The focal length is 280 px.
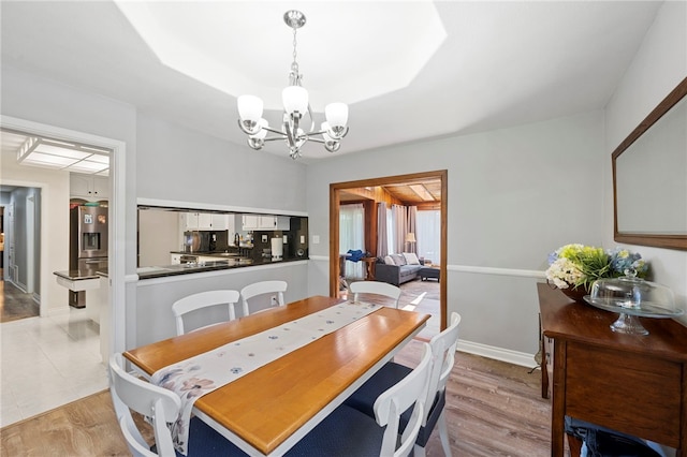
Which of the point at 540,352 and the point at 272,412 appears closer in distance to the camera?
the point at 272,412

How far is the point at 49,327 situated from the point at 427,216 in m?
8.67

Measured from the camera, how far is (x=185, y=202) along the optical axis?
9.31 feet

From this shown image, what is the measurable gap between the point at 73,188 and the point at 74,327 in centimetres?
235

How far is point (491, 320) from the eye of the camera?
116 inches

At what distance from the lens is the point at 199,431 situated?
119 centimetres

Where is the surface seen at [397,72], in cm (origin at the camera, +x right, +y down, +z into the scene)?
(39, -112, 204)

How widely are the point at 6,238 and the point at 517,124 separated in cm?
1085

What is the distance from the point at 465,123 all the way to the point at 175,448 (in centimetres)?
306

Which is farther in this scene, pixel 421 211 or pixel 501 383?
pixel 421 211

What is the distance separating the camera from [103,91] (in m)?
2.13

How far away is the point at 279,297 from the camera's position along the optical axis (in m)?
2.52

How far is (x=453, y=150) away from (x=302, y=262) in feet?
8.17

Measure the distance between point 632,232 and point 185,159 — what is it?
3574 millimetres

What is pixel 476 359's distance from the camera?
9.48ft

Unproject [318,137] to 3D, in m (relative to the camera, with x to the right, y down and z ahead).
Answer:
(-0.26, -0.94, 2.95)

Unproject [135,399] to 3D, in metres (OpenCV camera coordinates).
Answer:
(-0.65, 0.54, 0.89)

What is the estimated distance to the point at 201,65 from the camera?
6.41 feet

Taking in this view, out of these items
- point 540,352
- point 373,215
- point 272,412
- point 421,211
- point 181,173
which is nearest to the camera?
point 272,412

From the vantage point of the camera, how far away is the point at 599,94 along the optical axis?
2162mm

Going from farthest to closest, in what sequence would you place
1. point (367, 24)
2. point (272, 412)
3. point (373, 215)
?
point (373, 215)
point (367, 24)
point (272, 412)

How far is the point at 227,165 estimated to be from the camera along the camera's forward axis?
10.7 feet

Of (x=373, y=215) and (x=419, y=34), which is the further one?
(x=373, y=215)
